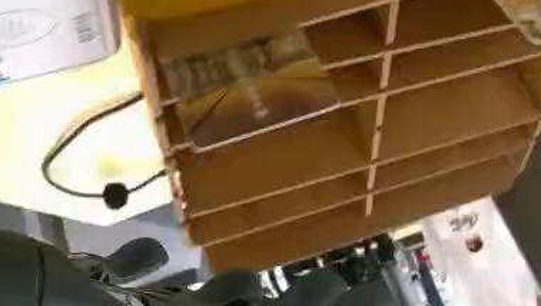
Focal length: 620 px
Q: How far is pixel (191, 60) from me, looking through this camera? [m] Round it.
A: 0.23 metres
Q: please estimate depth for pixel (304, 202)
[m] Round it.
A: 0.34 metres
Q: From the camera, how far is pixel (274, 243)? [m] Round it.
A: 0.36 metres
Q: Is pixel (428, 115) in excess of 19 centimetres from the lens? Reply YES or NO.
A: YES
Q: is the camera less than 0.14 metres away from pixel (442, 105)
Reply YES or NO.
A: NO
